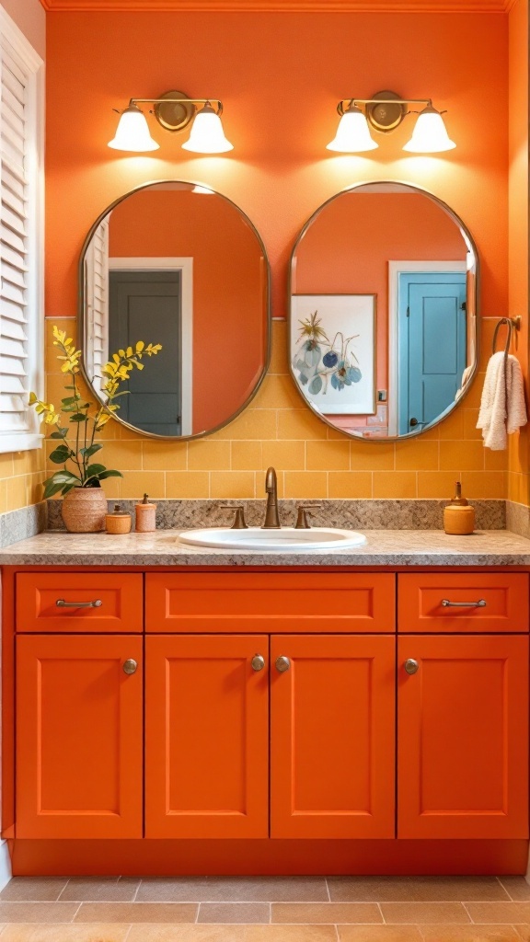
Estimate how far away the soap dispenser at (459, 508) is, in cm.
301.8
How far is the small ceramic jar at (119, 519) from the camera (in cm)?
303.1
